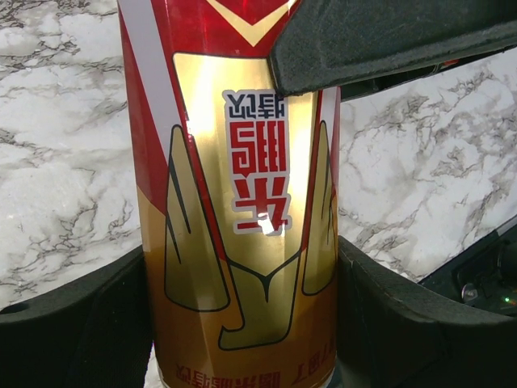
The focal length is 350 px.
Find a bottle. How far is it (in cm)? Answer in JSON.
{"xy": [236, 143], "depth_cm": 8.9}
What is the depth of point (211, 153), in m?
0.089
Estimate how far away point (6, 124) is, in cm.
26.9
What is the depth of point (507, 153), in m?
0.515
